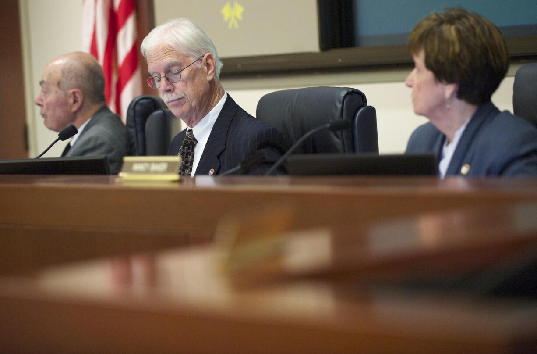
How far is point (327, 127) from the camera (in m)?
3.755
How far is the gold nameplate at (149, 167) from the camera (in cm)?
353.3
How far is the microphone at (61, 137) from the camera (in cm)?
419.5
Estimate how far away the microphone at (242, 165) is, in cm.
367.4
